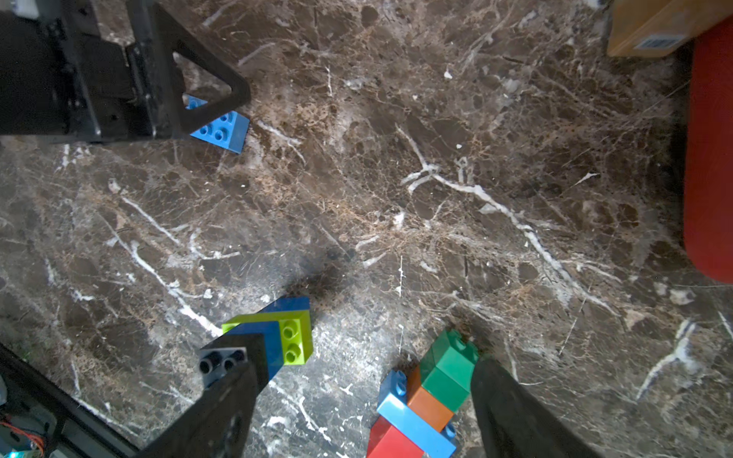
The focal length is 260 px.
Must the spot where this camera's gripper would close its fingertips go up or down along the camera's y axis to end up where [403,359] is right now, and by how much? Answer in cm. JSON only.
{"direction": "down", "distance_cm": 6.2}

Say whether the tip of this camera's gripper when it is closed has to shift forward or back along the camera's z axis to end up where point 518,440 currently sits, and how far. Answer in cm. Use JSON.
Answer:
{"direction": "back", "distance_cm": 2.6}

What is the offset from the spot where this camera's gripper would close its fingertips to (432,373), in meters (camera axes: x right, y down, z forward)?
(0.051, 0.055, 0.104)

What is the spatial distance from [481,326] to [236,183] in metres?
0.260

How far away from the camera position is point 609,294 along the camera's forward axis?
8.15 inches

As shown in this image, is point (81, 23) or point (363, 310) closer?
point (81, 23)

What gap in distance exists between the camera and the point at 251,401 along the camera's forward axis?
0.091 metres

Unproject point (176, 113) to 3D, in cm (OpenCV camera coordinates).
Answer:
(-11.0, -6.2, 15.0)

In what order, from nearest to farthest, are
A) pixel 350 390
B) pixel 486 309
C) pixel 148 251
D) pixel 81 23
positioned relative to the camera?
pixel 81 23, pixel 486 309, pixel 350 390, pixel 148 251

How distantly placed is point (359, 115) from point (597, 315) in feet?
0.835

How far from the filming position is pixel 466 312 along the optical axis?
0.225 m

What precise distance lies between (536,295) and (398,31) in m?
0.243

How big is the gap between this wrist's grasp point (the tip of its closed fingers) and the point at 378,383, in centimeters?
16.7

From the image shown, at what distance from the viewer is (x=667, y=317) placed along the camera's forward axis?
0.661 ft

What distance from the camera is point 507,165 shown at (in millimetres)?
215

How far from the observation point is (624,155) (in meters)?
0.202

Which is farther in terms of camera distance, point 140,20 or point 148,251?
point 148,251

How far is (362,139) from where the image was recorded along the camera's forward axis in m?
0.233

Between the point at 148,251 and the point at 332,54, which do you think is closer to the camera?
the point at 332,54

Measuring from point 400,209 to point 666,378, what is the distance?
0.245 m

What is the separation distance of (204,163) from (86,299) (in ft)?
0.668

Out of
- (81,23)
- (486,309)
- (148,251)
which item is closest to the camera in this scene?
(81,23)

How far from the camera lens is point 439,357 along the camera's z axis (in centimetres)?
20.3

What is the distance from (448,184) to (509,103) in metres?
0.078

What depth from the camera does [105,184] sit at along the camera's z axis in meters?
0.276

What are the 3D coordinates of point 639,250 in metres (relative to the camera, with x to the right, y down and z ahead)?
(0.217, 0.017, 0.203)

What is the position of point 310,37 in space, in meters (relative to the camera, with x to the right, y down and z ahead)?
(-0.050, -0.163, 0.236)
